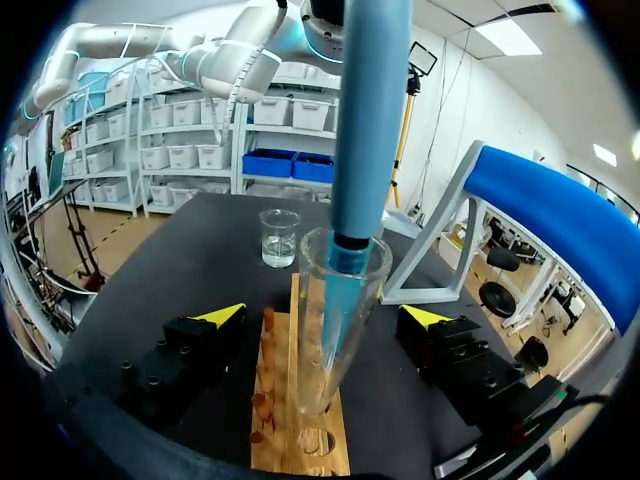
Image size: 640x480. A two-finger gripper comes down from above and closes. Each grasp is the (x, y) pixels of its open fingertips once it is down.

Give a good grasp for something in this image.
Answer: [[252, 232], [304, 235]]

